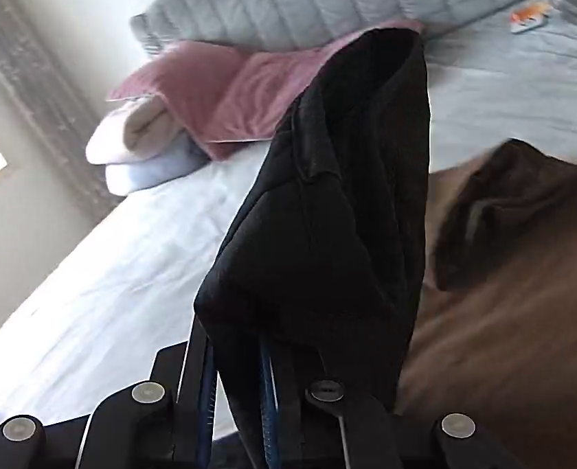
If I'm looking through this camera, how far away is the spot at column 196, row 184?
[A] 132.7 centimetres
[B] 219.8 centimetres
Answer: [A] 132.7 centimetres
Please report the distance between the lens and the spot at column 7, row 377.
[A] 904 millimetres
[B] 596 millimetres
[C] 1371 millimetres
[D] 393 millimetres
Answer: [A] 904 millimetres
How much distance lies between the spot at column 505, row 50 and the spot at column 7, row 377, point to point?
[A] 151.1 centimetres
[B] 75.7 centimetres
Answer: [A] 151.1 centimetres
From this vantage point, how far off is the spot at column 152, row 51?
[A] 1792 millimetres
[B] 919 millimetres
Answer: [A] 1792 millimetres
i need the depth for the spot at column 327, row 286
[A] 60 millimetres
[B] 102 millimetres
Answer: [B] 102 millimetres
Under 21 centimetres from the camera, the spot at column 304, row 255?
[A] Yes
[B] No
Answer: [A] Yes
